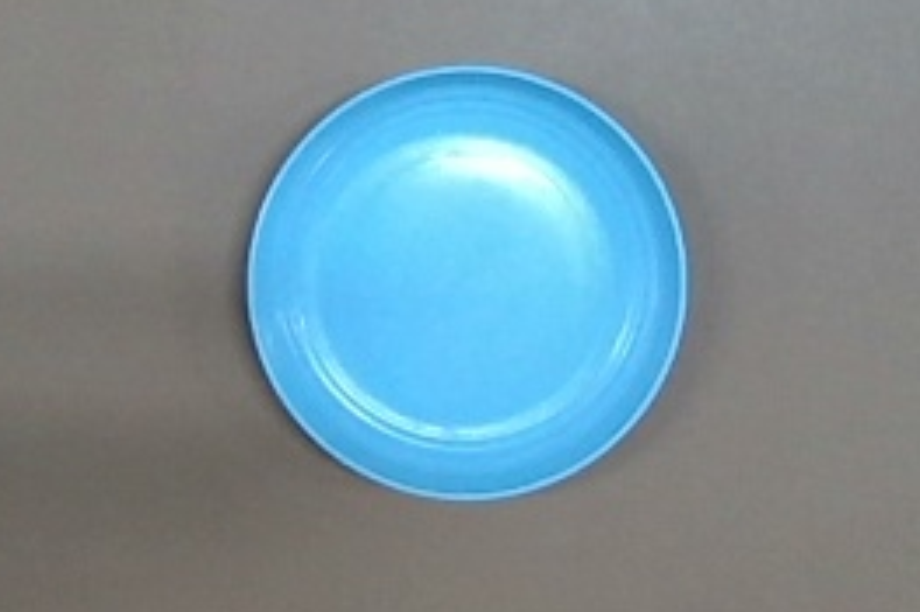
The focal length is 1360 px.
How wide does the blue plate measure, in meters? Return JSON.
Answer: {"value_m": 0.198}
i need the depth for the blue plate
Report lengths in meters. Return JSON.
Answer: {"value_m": 0.627}
